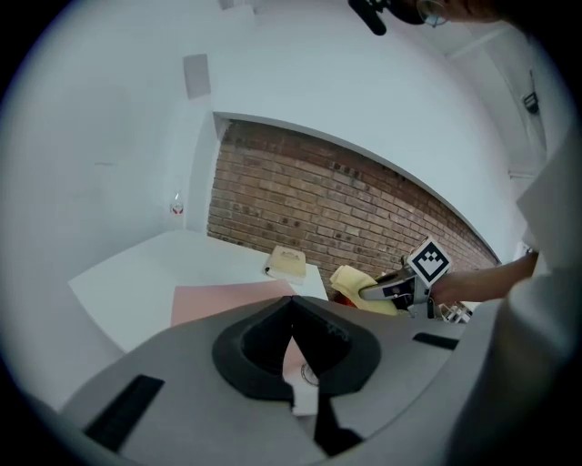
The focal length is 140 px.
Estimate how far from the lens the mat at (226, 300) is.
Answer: Approx. 291 mm.
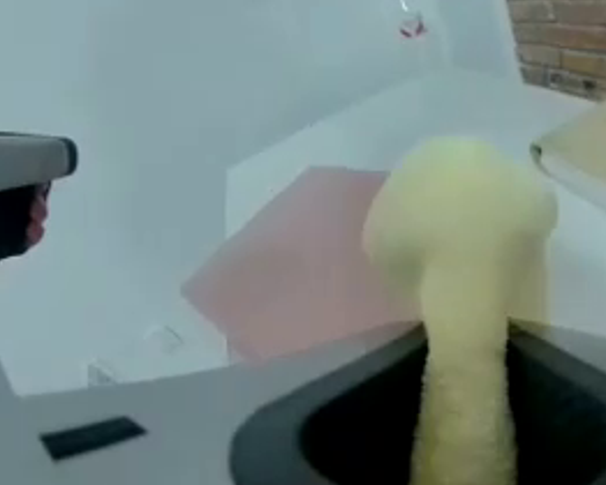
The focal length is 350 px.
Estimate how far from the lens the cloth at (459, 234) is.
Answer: Approx. 92 mm.
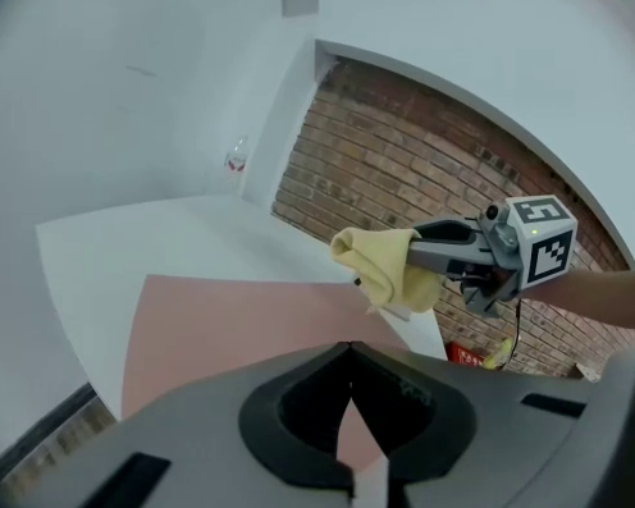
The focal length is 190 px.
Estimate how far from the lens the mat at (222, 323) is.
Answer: Approx. 192 mm.
